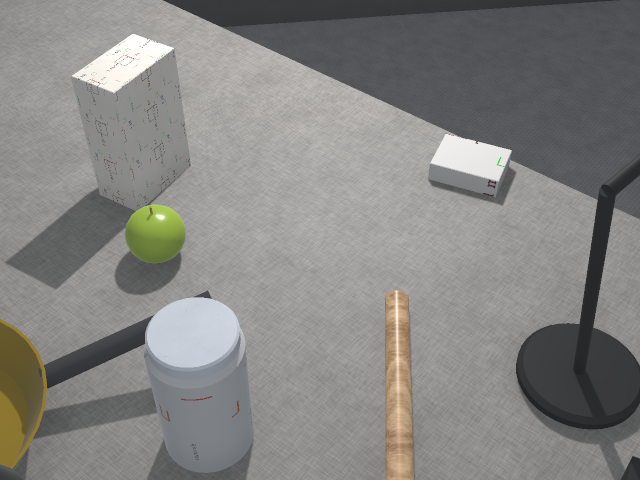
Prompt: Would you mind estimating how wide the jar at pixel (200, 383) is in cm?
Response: 7.9 cm

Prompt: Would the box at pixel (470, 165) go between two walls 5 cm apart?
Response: no

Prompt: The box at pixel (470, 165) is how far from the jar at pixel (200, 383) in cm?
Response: 49.7 cm

